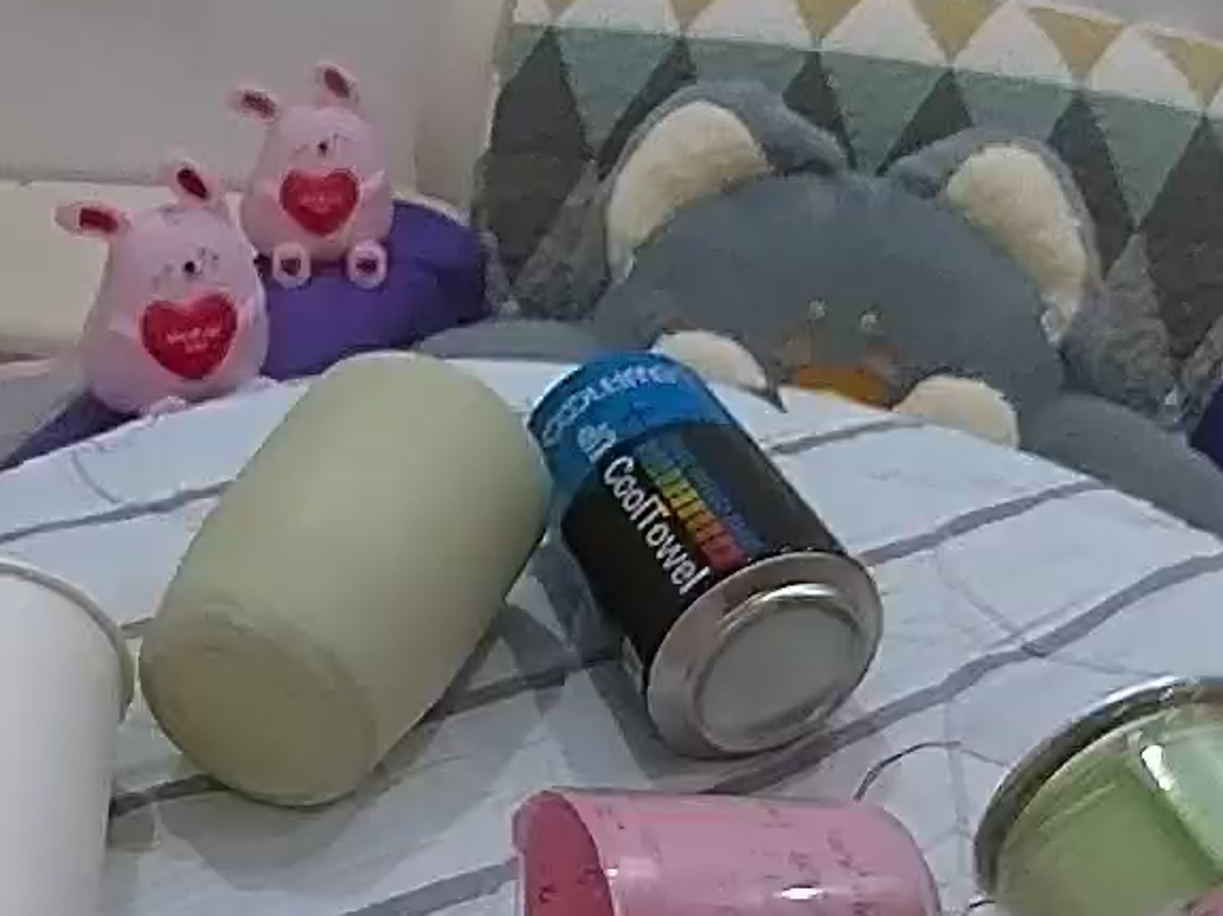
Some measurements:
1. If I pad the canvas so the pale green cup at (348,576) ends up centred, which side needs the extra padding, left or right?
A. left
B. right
A. left
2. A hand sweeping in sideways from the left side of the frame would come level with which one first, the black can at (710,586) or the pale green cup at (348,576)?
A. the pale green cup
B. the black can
A. the pale green cup
